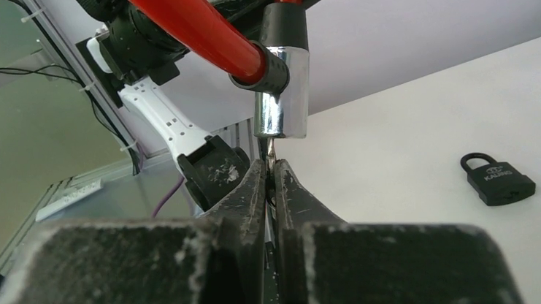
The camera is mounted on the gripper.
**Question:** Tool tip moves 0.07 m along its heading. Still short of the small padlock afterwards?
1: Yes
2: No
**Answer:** 1: Yes

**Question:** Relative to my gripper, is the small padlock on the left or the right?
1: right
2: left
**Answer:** 1: right

